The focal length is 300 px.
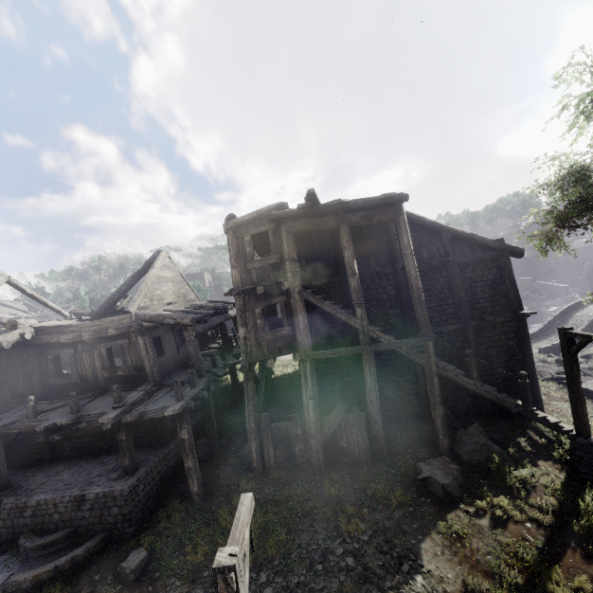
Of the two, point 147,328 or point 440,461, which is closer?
point 440,461

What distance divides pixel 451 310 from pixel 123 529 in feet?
48.0

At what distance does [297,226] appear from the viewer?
1155 cm

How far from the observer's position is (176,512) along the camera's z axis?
33.1 ft

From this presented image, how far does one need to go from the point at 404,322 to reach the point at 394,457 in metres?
5.52

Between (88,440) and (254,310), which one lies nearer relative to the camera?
(254,310)

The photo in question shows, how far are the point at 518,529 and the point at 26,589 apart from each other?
1342 centimetres

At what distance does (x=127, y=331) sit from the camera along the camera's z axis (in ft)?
41.7

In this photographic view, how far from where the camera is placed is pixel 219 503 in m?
10.3

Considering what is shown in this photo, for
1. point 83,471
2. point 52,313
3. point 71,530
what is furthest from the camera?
point 52,313

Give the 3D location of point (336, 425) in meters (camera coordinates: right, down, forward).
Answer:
(1.50, 4.80, 11.23)

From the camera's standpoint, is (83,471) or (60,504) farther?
(83,471)

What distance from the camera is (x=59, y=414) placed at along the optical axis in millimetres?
10798

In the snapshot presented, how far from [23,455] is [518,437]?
20303 mm

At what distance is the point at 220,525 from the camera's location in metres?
9.29

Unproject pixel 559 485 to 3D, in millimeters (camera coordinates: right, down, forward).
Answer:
(8049, 5783, 9172)

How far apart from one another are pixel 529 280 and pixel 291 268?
2396 inches

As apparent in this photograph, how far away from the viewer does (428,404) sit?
1341 centimetres

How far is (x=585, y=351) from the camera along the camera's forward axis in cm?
2481

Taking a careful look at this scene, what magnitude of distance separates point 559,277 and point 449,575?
71.1 m

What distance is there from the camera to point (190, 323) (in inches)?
501

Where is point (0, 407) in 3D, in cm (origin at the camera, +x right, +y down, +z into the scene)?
(-1250, 470, 1290)

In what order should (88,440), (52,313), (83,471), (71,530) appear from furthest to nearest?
(52,313), (88,440), (83,471), (71,530)
